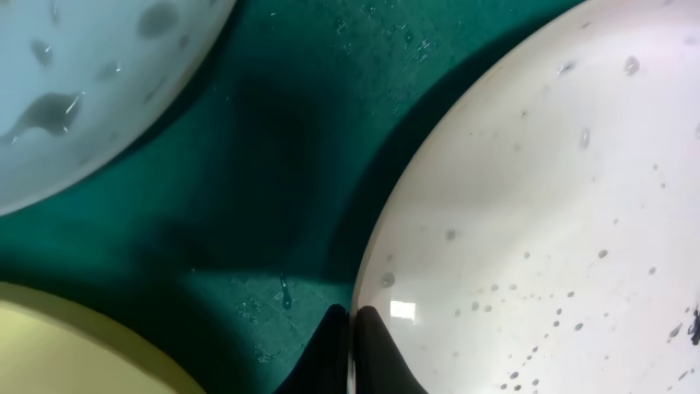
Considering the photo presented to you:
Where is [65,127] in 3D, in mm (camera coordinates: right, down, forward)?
(-68, -17, 83)

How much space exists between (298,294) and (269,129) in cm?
5.0

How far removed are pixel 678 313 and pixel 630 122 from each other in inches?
3.09

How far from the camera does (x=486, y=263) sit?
0.352 feet

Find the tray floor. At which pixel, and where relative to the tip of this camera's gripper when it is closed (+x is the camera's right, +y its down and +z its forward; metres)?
(275,164), offset (-0.020, -0.043, 0.001)

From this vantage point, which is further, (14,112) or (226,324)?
(226,324)

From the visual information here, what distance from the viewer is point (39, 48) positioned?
0.078 meters

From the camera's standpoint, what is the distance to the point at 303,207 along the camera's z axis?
0.101m

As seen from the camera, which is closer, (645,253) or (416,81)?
(416,81)

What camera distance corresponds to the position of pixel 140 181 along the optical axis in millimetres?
93

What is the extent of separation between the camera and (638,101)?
101mm

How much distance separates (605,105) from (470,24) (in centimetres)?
4.5

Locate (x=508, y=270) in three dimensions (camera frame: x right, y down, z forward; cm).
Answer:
(4.8, 2.2, 10.9)

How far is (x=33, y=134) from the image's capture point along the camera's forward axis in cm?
8.3

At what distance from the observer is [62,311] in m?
0.090

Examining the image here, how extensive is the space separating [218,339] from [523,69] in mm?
117

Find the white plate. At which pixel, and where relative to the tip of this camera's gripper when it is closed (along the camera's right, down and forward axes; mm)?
(547, 220), offset (60, -27, 12)

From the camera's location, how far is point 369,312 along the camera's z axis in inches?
3.40
